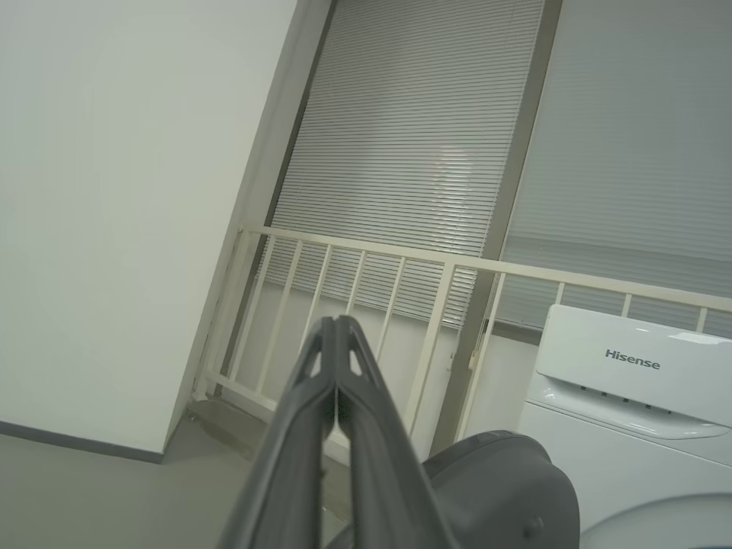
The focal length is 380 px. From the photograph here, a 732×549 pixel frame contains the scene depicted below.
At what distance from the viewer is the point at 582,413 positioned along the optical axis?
494mm

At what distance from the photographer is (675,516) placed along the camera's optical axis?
43.6 cm

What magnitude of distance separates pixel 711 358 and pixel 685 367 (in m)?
0.030

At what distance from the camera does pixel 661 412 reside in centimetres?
46.5

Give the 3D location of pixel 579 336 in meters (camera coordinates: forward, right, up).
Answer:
(0.516, 0.281, -0.082)

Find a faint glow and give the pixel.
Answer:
(456, 163)

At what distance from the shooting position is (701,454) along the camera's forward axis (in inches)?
17.31

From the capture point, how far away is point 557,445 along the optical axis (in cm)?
49.6

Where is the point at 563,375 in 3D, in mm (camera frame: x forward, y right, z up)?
(511, 258, -132)

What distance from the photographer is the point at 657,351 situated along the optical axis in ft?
1.567

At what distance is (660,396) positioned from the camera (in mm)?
465

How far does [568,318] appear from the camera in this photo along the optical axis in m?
0.528
